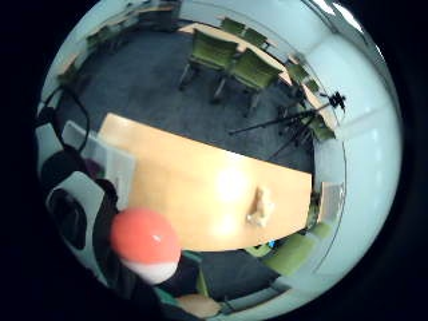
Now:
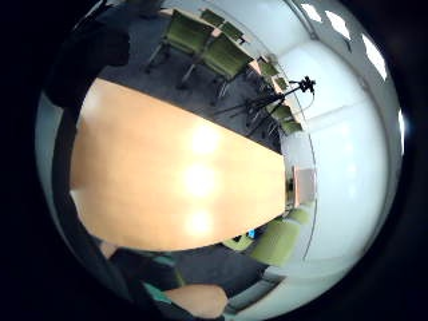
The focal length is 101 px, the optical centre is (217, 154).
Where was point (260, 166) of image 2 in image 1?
[285, 190]
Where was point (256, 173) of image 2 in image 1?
[280, 196]
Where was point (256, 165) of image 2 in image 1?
[281, 189]
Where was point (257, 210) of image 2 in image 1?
[277, 228]
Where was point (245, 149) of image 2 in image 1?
[273, 176]
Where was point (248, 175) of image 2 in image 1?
[272, 199]
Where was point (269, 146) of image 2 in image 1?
[302, 155]
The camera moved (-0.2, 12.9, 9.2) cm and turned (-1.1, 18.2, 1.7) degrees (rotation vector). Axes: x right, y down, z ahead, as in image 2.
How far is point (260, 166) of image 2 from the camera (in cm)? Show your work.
Same point in image 1: (285, 190)
Lens distortion: too large to triangulate
Depth by eye ≈ 53.5 cm
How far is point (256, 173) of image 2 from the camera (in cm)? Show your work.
Same point in image 1: (280, 196)
Lens distortion: too large to triangulate
Depth by eye ≈ 50.2 cm
